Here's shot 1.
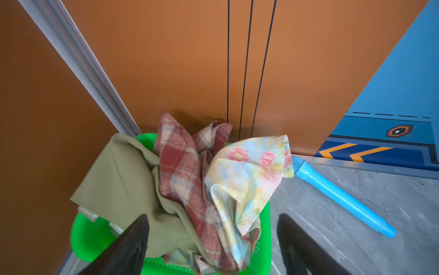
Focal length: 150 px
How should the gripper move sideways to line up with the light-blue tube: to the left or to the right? Right
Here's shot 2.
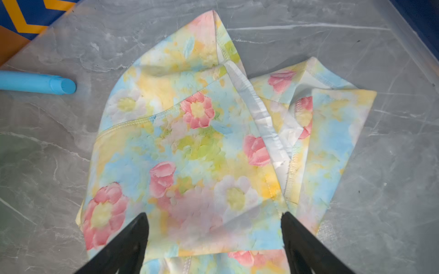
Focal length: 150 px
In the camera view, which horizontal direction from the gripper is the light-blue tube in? Left
